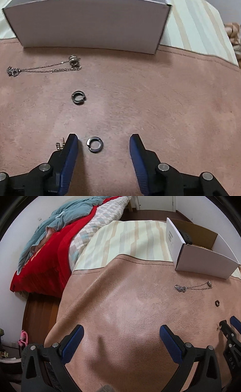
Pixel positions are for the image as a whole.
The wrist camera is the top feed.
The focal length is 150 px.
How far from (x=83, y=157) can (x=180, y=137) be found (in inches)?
3.59

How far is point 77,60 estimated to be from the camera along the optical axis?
16.1cm

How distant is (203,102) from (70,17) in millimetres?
171

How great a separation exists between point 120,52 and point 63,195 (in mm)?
158

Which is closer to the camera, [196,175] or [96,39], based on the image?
[196,175]

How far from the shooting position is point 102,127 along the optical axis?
0.134 m

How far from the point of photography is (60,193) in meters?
0.060

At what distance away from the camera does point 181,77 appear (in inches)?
6.60

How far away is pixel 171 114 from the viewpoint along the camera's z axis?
0.477 feet

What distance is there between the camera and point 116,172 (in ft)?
0.383

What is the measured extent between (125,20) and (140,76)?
0.062 meters

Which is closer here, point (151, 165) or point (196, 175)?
point (151, 165)

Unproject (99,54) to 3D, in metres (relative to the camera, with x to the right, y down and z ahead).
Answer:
(-0.024, -0.051, 0.172)

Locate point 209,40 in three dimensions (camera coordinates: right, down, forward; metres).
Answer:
(0.150, -0.094, 0.209)

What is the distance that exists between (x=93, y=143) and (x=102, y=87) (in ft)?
0.189

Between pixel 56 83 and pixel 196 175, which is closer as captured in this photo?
pixel 196 175

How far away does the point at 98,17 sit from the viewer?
136 mm

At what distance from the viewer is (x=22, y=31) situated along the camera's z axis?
0.145 m

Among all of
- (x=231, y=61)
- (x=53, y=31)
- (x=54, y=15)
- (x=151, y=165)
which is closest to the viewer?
(x=151, y=165)

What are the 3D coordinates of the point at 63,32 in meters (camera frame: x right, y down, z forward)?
(-0.063, -0.076, 0.153)

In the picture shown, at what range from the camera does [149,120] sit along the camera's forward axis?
0.141 metres

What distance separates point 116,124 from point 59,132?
2.08 inches

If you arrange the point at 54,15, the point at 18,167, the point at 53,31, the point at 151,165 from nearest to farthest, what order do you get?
the point at 151,165 < the point at 18,167 < the point at 54,15 < the point at 53,31
